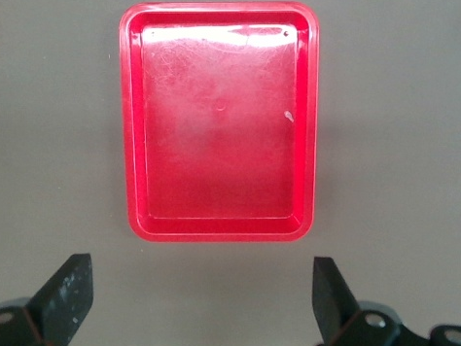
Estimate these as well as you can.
How far does the arm still need to advance before the fingertips are even with the tray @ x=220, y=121?
(A) 0.26 m (B) 0.58 m (C) 0.39 m
=> C
Gripper pointing at the tray with under 0.01 m of offset from its axis?
(A) No (B) Yes
=> A
